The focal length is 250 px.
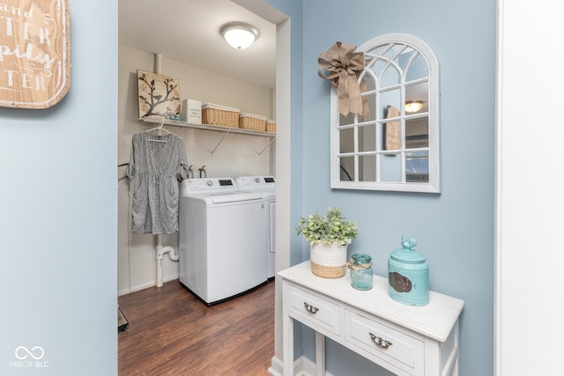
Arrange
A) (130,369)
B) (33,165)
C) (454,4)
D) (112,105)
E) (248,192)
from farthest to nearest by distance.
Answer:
(248,192) → (130,369) → (454,4) → (112,105) → (33,165)

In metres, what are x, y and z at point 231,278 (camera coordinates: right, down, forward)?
(-0.51, 0.91, 2.56)

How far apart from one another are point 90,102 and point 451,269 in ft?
4.90

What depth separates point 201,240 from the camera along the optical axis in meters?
2.46

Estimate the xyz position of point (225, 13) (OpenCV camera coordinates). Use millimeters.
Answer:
(-458, -1407, 2049)

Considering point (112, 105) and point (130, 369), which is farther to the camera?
point (130, 369)

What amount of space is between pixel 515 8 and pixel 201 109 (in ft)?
8.98

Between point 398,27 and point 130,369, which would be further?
point 130,369

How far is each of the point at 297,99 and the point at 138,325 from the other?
2.22 metres

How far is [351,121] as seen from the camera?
1.37m

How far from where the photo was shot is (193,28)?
2266 millimetres

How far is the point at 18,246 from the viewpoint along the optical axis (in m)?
0.73

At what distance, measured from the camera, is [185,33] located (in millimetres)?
2340

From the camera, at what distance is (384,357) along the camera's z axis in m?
0.94

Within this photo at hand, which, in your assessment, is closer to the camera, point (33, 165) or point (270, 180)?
point (33, 165)

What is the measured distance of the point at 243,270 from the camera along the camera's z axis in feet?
8.70

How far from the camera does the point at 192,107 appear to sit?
281 cm

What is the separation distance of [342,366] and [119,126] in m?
2.83

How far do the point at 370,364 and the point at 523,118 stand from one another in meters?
1.26

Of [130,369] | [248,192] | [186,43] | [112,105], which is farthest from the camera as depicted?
[248,192]

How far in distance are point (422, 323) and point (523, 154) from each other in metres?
0.61

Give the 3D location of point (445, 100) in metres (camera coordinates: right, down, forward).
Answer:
(0.68, -0.36, 1.06)

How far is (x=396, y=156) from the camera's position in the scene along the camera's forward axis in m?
1.21
